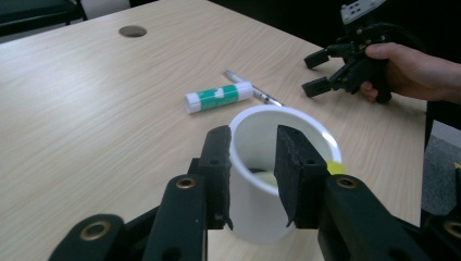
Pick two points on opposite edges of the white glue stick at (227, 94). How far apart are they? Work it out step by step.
True size ≈ 9.8 cm
Opposite edges: (186, 104), (253, 89)
Size in the image = √((253 − 186)² + (104 − 89)²) = 69 px
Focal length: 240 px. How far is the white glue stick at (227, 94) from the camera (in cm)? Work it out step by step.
Depth = focal length × true size ÷ size in the image = 240 × 9.8 ÷ 69 = 34.1 cm
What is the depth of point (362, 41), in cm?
33.7
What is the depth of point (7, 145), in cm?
24.9
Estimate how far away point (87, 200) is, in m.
0.222
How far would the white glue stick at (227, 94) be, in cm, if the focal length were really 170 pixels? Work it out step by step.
Depth = focal length × true size ÷ size in the image = 170 × 9.8 ÷ 69 = 24.1 cm
